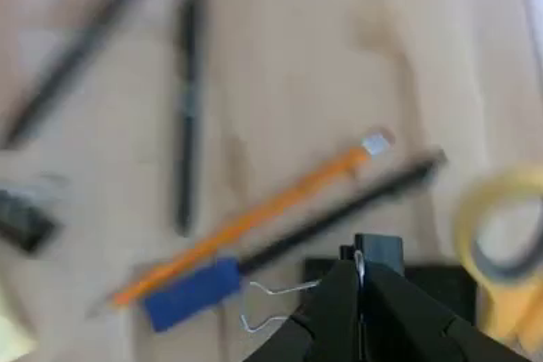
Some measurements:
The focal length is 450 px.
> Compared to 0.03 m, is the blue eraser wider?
no
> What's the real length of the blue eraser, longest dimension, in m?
That's around 0.050 m.
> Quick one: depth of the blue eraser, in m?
Depth: 0.233 m.
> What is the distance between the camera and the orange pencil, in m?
Somewhere near 0.266 m.
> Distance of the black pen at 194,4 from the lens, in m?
Roughly 0.251 m.
